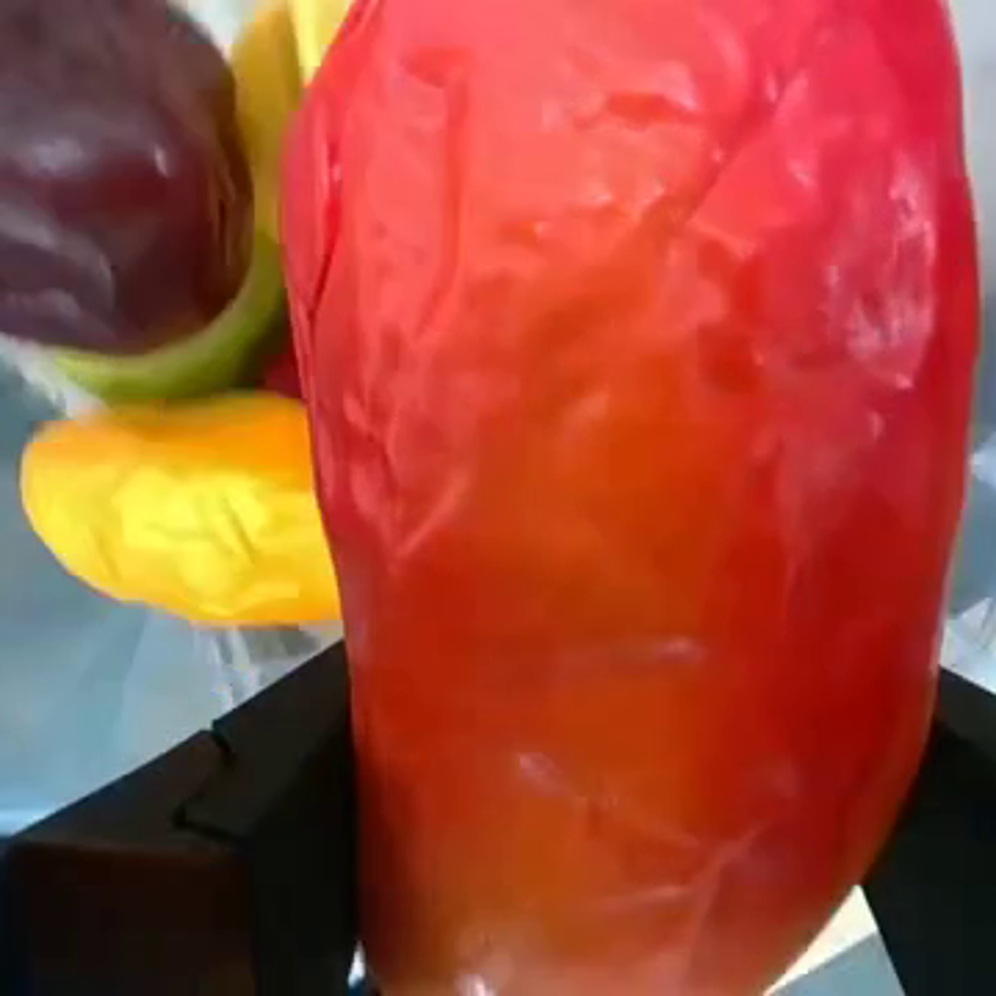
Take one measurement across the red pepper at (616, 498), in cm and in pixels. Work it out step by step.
Real size ≈ 5.1 cm
Opposite edges: (322, 498), (961, 498)
Size in the image = 961 - 322 = 639 px
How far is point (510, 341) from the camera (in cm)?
6.3
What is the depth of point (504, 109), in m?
0.062
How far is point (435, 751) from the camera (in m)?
0.069
